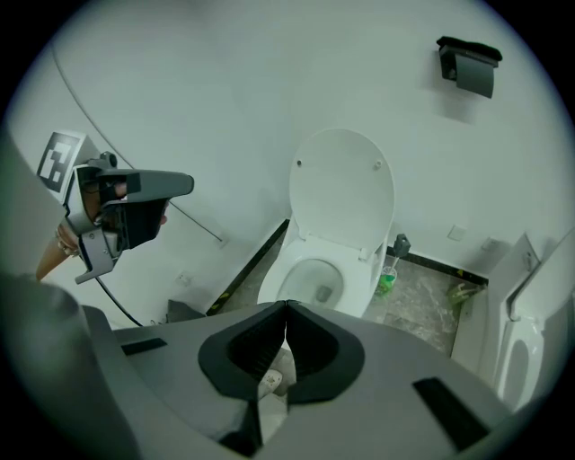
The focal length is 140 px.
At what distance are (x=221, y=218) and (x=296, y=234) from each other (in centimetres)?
51.0

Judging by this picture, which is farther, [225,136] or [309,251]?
[225,136]

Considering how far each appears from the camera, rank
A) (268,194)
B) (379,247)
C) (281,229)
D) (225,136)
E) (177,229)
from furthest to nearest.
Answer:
(281,229), (268,194), (225,136), (177,229), (379,247)

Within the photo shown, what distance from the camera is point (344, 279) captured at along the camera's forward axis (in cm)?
42.7

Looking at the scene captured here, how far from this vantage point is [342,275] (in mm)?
439

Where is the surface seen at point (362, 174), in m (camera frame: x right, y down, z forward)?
(0.206, -0.156, 0.333)

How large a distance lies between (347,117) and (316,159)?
12.98 inches

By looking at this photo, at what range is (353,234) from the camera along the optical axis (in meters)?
0.451

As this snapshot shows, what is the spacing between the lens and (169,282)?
596 mm

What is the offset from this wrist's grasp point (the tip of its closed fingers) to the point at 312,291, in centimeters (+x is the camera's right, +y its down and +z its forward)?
(12.7, 24.9, 53.2)

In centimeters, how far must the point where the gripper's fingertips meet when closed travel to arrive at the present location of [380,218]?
38.6

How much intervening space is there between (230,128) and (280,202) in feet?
2.293

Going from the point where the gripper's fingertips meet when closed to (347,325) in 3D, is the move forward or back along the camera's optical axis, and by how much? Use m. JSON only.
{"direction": "back", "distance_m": 0.041}

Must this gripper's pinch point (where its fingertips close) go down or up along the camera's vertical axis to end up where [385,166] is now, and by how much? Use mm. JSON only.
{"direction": "up", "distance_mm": 215}

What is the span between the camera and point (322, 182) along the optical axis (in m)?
0.426

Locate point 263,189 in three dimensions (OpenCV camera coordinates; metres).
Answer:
(-0.191, -0.330, 1.028)

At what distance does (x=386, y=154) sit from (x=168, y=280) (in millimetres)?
1279

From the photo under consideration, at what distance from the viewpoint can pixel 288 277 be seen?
1.739 ft

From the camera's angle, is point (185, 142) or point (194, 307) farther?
point (194, 307)

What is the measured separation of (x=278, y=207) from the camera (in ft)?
3.989

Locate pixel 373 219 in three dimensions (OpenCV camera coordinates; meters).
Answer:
(0.261, -0.035, 0.375)

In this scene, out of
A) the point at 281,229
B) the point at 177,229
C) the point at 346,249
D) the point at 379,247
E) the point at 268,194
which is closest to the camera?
the point at 379,247

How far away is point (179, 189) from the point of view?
0.125 meters

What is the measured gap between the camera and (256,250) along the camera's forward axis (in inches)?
43.84

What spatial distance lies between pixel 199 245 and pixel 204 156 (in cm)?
51.4

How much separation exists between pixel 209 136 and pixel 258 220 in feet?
2.198

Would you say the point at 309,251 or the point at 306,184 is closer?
the point at 306,184
